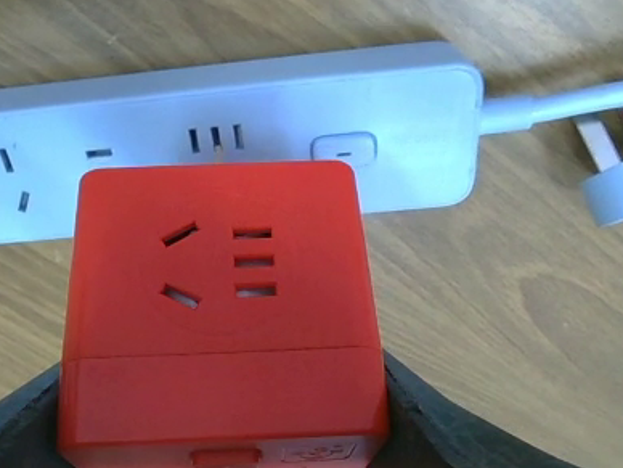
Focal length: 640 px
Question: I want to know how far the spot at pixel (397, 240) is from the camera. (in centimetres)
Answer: It's about 23.5 cm away.

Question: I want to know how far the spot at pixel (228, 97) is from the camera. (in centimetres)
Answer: That's 17.5 cm.

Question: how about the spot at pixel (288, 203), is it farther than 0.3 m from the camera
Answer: No.

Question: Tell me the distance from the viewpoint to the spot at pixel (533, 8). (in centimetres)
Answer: 19.2 cm from the camera.

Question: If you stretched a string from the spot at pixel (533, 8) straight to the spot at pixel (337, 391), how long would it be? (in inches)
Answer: Approximately 5.3 in.

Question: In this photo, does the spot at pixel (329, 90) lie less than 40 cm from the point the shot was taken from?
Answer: Yes.

